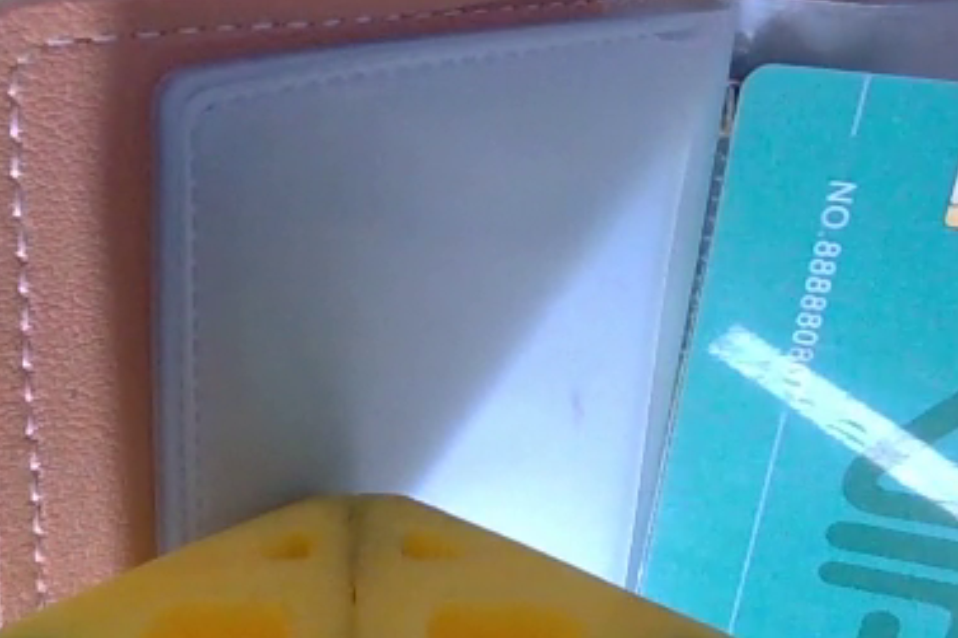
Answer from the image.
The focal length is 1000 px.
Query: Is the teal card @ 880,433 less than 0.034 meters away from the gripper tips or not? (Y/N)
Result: N.
